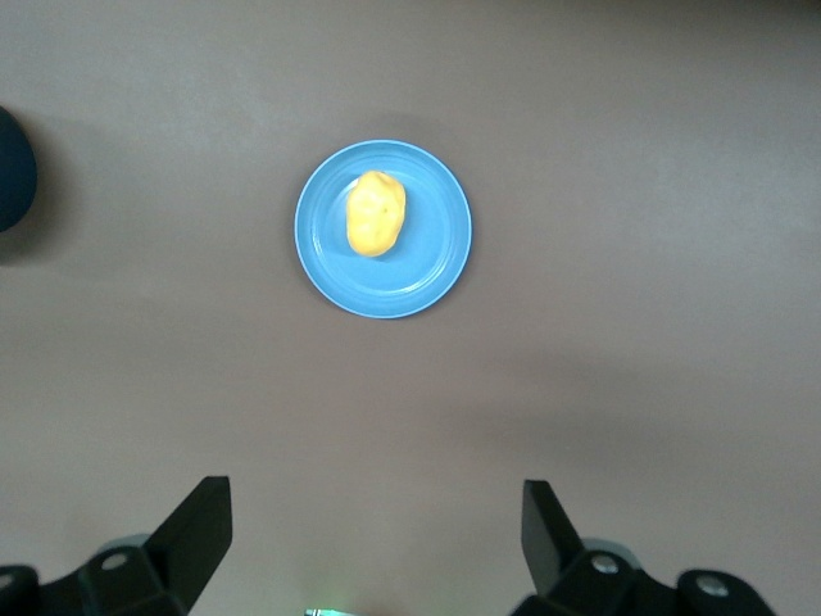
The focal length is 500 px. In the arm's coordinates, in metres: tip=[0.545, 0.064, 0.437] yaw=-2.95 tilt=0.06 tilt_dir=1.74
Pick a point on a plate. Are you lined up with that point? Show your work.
Plate: at (400, 282)
Spot straight below the gripper: (401, 297)
Gap right in the picture ≈ -0.001 m
Gap up in the picture ≈ 0.017 m
Picture right, in the arm's axes = (cos(yaw), sin(yaw)) = (cos(-2.95), sin(-2.95)) = (-0.982, -0.190)
Picture up, in the arm's axes = (-sin(yaw), cos(yaw)) = (0.190, -0.982)
Move = gap right * picture right + gap up * picture up = -0.001 * (-0.982, -0.190) + 0.017 * (0.190, -0.982) = (0.004, -0.017) m
New position = tip + move = (0.545, 0.064) + (0.004, -0.017) = (0.549, 0.047) m
Distance to move = sqrt(0.004^2 + (-0.017)^2) = 0.017 m
Lined up (within 0.02 m)? 0.017 < 0.02, so yes
